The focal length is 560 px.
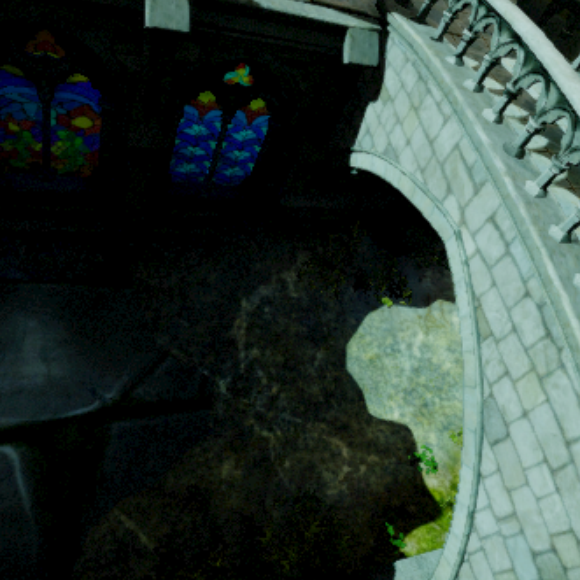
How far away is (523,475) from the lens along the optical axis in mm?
6747

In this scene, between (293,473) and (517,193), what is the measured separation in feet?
23.6

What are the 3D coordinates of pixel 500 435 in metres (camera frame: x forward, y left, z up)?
(7.08, -2.71, -1.81)

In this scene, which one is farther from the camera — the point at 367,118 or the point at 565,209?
the point at 367,118

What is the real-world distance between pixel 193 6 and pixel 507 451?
7549 millimetres

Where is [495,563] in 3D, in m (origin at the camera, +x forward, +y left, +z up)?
(7.29, -2.66, -3.44)

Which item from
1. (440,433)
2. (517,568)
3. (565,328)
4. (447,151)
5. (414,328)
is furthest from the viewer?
(414,328)

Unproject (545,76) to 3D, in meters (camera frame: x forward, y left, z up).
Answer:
(6.26, -3.12, 2.60)

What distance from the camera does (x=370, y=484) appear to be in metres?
11.3

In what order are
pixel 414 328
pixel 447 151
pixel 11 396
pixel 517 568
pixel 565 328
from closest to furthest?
pixel 565 328, pixel 517 568, pixel 447 151, pixel 11 396, pixel 414 328

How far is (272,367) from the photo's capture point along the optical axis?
12326 millimetres

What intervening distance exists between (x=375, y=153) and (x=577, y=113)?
4.31 metres

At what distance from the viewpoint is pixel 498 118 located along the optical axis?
718 centimetres

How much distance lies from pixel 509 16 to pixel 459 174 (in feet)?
7.06

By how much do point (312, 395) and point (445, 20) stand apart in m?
7.88

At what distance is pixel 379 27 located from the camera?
916 cm

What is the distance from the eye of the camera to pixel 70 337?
461 inches

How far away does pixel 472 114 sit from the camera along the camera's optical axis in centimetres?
714

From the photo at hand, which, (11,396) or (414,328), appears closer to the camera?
(11,396)

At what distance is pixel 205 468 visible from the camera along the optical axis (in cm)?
1106

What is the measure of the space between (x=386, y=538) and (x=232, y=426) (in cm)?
358

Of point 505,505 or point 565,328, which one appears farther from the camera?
point 505,505

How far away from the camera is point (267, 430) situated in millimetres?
11728
